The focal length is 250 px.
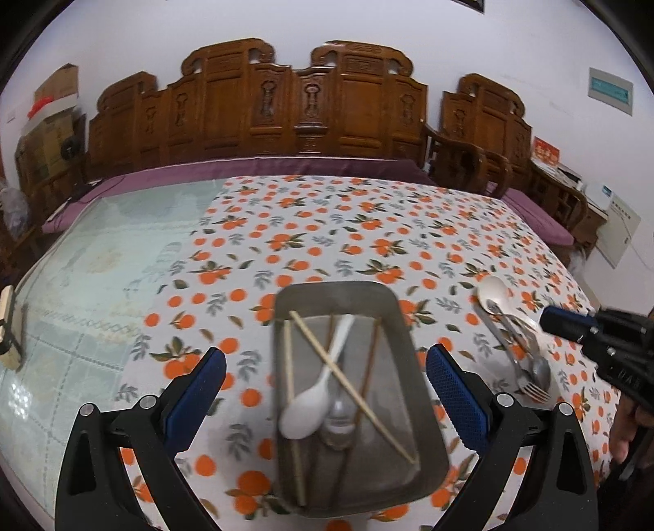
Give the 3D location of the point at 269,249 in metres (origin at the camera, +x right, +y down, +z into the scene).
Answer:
(-0.087, -0.044, 0.378)

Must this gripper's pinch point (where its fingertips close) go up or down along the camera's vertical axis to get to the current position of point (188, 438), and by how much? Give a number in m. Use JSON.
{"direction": "down", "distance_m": 0.022}

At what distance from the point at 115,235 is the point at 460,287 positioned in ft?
2.215

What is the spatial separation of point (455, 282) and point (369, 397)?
23.0 centimetres

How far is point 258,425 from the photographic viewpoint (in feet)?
0.629

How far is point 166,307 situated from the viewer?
0.279 m

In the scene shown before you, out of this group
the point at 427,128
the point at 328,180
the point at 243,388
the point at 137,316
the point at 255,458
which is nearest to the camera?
the point at 255,458

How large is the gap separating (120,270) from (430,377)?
467mm

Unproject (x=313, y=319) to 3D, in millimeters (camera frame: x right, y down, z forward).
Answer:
(-15, 47, 282)

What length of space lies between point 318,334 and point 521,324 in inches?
11.59

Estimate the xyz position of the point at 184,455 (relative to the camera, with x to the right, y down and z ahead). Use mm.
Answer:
(-128, 160, 157)

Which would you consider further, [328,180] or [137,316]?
[328,180]

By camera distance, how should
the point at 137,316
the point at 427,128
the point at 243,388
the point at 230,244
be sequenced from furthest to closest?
1. the point at 427,128
2. the point at 230,244
3. the point at 137,316
4. the point at 243,388

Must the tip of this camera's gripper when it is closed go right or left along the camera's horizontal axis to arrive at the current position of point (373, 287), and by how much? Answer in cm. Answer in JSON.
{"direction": "right", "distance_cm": 4.9}

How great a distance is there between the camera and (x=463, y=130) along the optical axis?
107.6cm

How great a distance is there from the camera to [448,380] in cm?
8.9

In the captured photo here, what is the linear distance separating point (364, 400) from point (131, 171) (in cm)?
166.8

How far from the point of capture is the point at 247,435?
7.23 inches

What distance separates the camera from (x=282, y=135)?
108.7cm

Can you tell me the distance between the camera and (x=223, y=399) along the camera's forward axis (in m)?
0.206

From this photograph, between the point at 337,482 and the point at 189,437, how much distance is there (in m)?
0.156

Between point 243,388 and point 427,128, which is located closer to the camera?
point 243,388

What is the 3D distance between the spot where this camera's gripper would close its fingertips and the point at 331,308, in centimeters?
14.9

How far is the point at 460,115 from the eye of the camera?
1.034 m

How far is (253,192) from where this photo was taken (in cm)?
53.1

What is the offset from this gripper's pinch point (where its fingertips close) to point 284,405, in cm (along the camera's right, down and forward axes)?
(-3.8, 8.1, 7.6)
